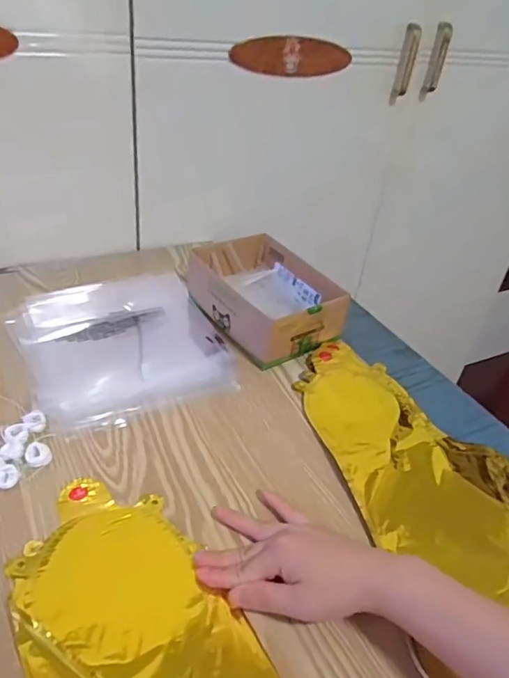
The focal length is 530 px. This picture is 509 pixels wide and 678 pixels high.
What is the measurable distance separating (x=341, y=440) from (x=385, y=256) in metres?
1.027

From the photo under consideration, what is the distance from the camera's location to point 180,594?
1.276 ft

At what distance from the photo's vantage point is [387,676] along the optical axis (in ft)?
1.185

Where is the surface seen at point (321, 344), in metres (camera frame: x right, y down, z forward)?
(0.083, 0.006, 0.649)

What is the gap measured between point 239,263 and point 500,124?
2.921ft

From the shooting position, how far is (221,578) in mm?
393

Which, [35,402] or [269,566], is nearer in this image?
[269,566]

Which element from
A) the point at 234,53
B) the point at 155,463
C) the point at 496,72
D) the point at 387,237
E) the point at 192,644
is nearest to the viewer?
the point at 192,644

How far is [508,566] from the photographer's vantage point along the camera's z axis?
43.5 centimetres

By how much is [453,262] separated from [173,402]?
3.606 ft

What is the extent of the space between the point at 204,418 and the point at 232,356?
10.3 centimetres

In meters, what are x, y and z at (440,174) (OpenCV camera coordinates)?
(0.472, -0.419, 1.335)

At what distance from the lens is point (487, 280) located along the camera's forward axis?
55.10 inches

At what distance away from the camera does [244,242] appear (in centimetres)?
71.2

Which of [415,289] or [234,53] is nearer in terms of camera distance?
[234,53]

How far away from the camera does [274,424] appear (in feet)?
1.778

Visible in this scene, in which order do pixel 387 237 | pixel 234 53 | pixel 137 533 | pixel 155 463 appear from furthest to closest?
pixel 387 237 → pixel 234 53 → pixel 155 463 → pixel 137 533

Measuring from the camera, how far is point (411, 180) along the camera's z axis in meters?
1.370

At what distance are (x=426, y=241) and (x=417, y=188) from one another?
144mm

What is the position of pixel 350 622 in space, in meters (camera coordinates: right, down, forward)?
(0.071, 0.209, 0.387)

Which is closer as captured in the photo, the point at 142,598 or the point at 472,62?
the point at 142,598

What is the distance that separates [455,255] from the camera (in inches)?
55.41

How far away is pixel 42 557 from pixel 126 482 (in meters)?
0.090
